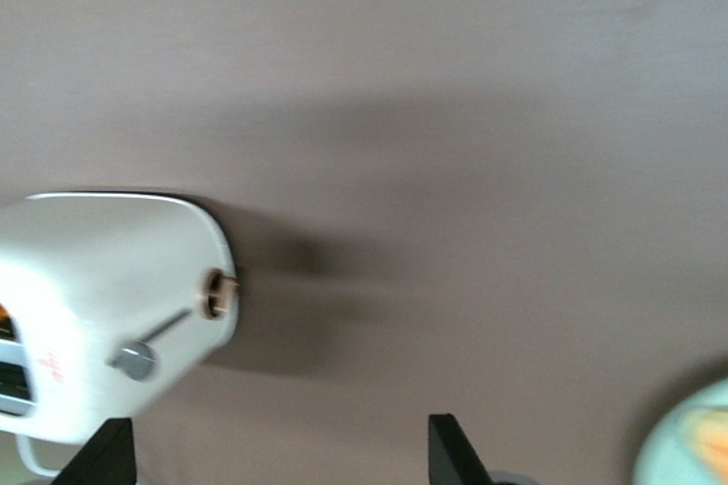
What's the spacing between the jaw tips and the brownish round dial at (219, 293)?
A. 239mm
B. 494mm
A
